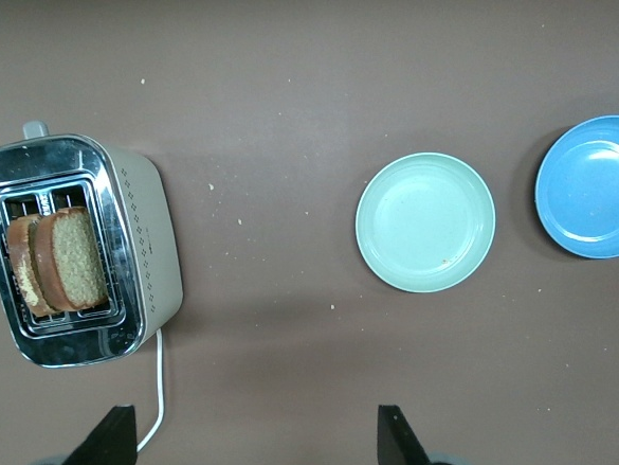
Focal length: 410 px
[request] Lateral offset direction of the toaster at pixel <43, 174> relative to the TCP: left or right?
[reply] left
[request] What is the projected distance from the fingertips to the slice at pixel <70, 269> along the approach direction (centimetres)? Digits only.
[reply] 25.0
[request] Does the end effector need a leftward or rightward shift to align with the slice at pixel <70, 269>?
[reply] left
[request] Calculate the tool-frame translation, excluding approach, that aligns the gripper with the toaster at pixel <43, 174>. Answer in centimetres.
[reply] left 24.0 / up 12.7
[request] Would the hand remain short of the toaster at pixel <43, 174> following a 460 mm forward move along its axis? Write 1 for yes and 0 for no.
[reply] 0
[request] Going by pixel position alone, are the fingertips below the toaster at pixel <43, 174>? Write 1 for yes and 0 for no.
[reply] 1
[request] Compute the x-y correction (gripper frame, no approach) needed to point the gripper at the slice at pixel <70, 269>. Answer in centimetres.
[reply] left 20.5 / up 2.9
